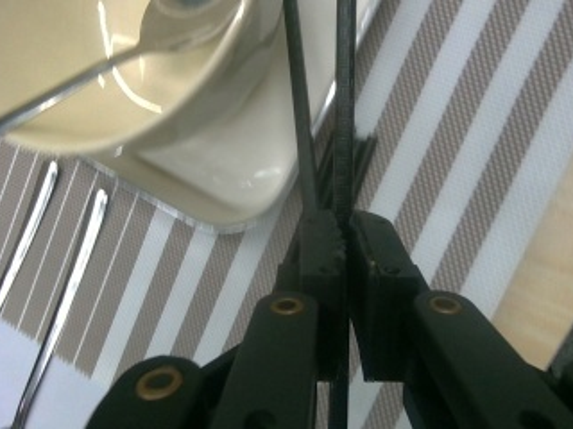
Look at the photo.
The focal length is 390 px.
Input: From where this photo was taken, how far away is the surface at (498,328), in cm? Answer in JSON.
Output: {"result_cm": 16.2}
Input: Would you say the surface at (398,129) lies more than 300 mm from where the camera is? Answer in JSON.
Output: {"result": false}
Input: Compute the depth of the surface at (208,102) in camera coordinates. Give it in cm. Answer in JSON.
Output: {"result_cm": 12.1}
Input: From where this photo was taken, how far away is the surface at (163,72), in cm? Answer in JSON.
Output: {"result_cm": 17.3}
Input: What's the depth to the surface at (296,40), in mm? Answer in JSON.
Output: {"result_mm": 160}
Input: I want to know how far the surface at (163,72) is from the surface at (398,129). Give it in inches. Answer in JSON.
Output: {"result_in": 4.1}
